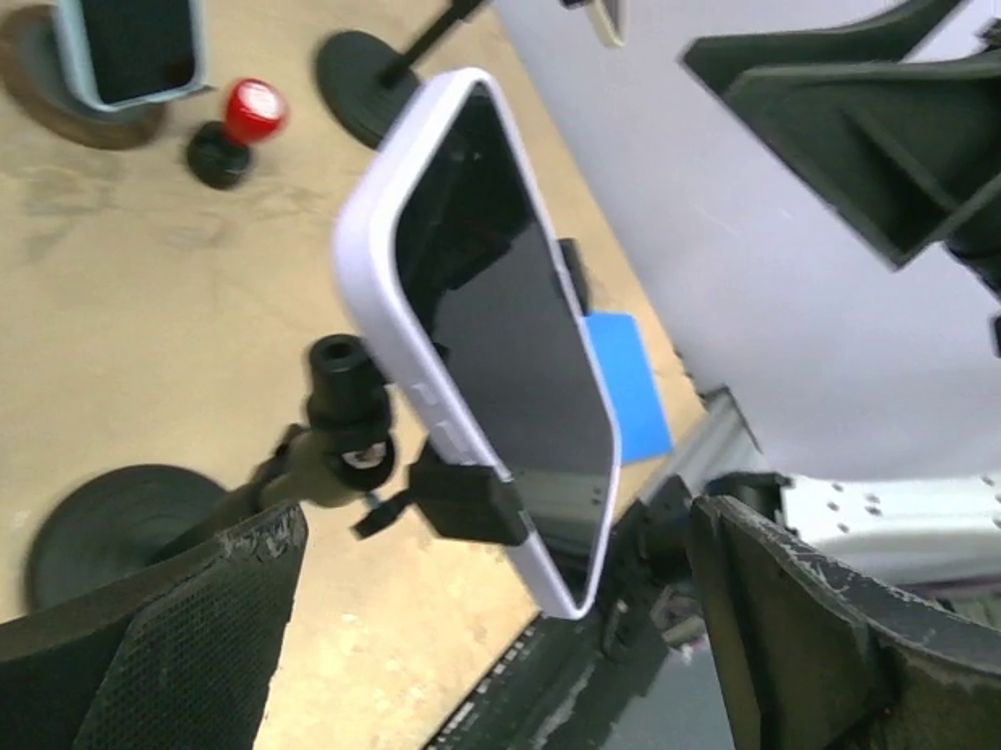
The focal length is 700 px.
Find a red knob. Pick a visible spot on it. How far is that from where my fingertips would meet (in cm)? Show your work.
Where the fingertips would meet: at (510, 512), depth ~ 14.8 cm
Red knob: at (257, 112), depth ~ 41.5 cm
Ahead = object depth - fingertip depth = 41.5 - 14.8 = 26.7 cm
Right of the fingertips ~ -16.6 cm
Down from the fingertips ~ -19.5 cm
Total distance = sqrt(ahead**2 + right**2 + down**2) = sqrt(26.7**2 + (-16.6)**2 + (-19.5)**2) = 37.0 cm
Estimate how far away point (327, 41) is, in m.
0.566
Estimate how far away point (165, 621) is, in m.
0.091
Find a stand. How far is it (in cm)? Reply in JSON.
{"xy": [363, 71], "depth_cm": 58.0}
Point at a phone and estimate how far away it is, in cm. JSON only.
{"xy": [453, 278], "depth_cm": 14.1}
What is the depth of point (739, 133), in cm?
75.1
